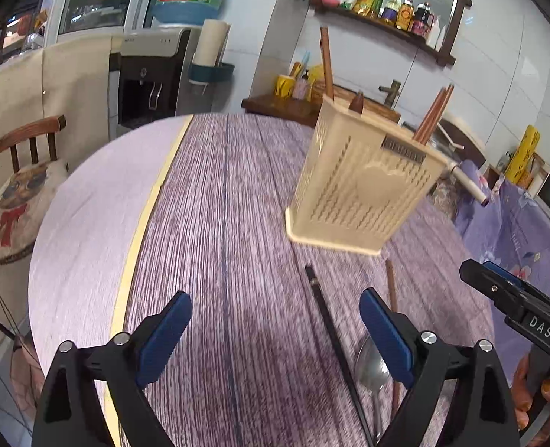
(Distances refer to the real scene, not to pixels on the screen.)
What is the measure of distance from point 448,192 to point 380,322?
2.834 feet

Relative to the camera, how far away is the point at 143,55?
51.4 cm

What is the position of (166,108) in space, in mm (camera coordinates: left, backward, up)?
(366, -640, 391)

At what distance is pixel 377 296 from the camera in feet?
0.309

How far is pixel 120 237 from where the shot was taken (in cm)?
19.4

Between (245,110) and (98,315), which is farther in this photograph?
(245,110)

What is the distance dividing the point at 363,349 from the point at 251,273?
0.128 meters

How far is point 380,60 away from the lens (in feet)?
2.708

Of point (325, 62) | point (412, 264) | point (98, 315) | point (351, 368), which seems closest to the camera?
point (98, 315)

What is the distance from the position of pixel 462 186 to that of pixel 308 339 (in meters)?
0.808

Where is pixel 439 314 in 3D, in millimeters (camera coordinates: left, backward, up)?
(-217, -226, -119)

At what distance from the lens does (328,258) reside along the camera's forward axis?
252 mm

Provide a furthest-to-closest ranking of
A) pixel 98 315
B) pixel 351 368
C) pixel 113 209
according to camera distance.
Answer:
pixel 113 209
pixel 351 368
pixel 98 315

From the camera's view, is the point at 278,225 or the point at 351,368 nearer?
the point at 351,368

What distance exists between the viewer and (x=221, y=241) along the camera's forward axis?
0.231 metres

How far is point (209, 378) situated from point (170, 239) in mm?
138

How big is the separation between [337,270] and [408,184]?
0.394ft

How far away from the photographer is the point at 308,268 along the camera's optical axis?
22.8cm

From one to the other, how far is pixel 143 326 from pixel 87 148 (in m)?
0.954

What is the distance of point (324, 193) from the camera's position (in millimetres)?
216

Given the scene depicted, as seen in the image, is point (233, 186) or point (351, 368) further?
point (233, 186)

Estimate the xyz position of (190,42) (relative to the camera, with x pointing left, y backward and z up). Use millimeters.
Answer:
(267, -513, 573)

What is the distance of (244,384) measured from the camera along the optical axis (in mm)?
134
